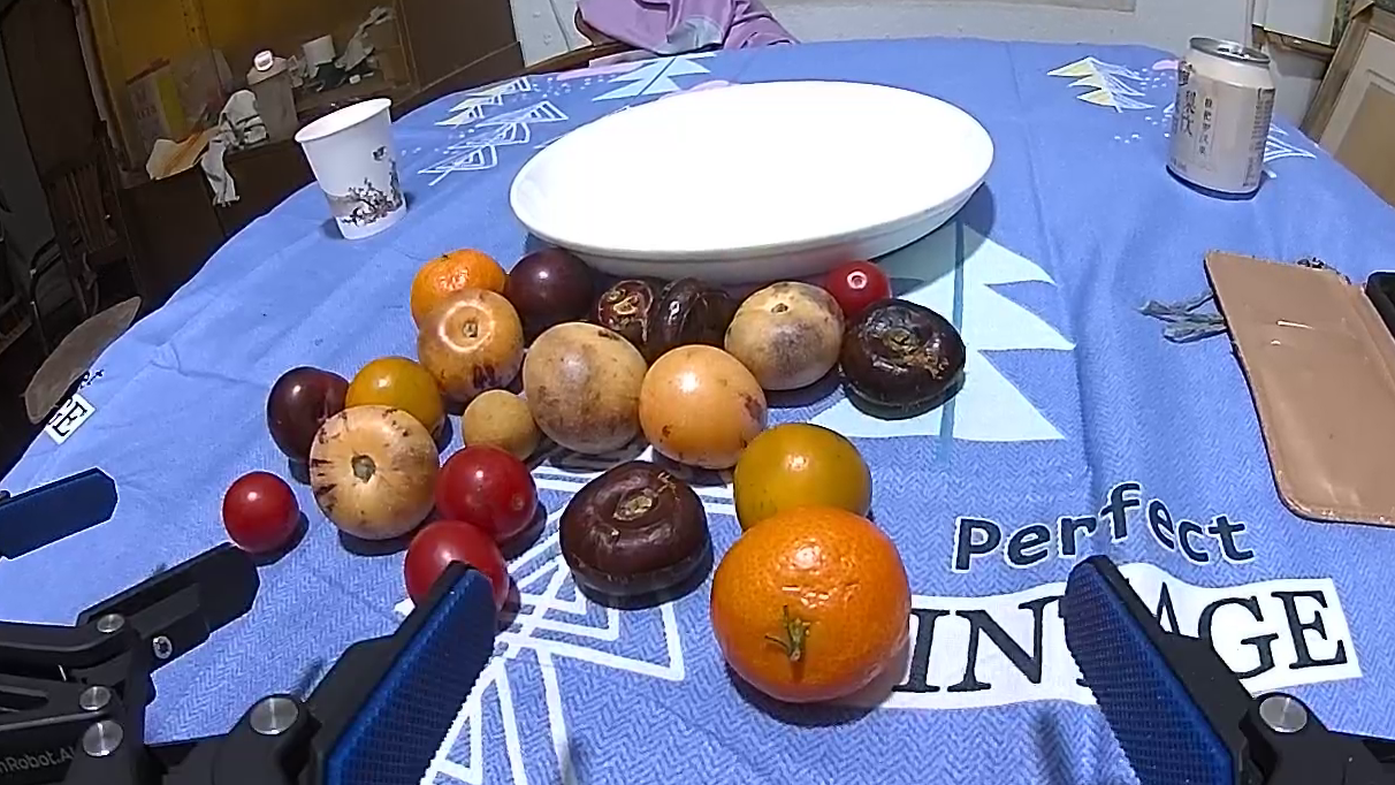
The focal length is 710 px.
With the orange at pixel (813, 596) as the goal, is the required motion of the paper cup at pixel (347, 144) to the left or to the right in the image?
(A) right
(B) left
A
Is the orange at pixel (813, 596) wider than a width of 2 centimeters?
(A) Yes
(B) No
A
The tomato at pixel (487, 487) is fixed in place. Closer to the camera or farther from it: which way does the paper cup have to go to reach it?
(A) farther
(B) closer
B
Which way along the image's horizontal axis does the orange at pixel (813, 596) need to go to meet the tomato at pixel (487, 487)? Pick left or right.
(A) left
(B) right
A
